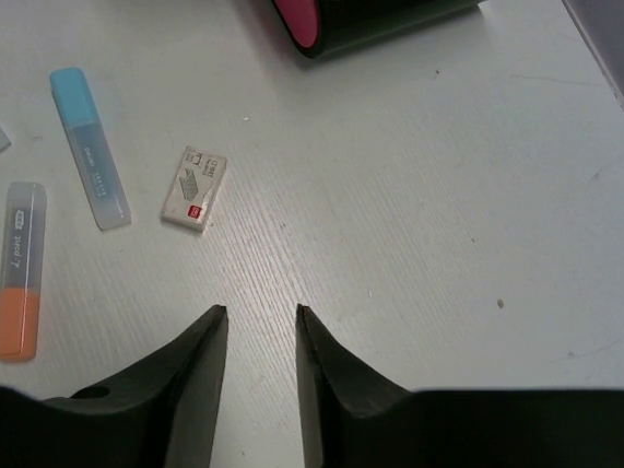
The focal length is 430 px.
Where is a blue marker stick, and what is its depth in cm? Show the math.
Position in the image: (78, 114)
Opposite edges: (63, 69), (116, 227)
Size in pixels = sqrt((116 - 63)^2 + (227 - 69)^2) = 167 px
True size ≈ 11.8 cm
Distance from the camera = focal length * true size / size in pixels = 430 * 11.8 / 167 = 30.4 cm
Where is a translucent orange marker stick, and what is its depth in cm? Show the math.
Position in the image: (24, 223)
Opposite edges: (13, 361), (27, 183)
Size in pixels = sqrt((27 - 13)^2 + (361 - 183)^2) = 179 px
True size ≈ 11.7 cm
Distance from the camera = focal length * true size / size in pixels = 430 * 11.7 / 179 = 28.1 cm
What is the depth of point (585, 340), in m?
0.352
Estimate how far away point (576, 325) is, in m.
0.354
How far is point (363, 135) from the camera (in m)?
0.351
